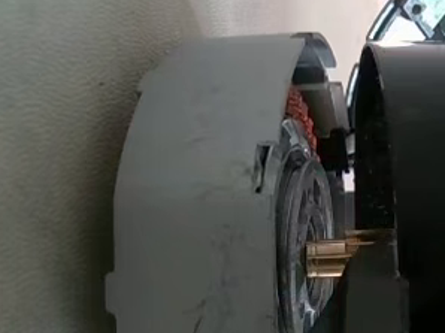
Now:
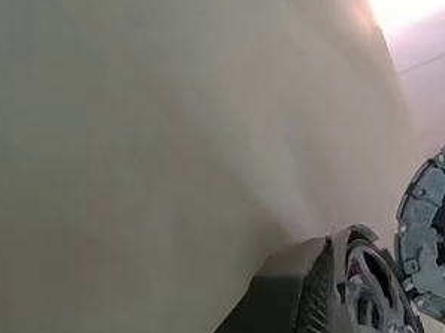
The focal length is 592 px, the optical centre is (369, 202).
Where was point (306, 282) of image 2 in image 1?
on the gripper
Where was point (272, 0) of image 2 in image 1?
out of view
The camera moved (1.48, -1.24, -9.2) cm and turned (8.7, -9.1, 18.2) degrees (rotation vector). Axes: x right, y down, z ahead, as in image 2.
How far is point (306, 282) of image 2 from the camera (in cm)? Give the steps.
In image 1: it moves with the camera, so can't triangulate
Depth by eye: about 8.3 cm
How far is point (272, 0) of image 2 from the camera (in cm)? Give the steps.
In image 1: out of view, so can't triangulate
Depth by eye: about 34.3 cm
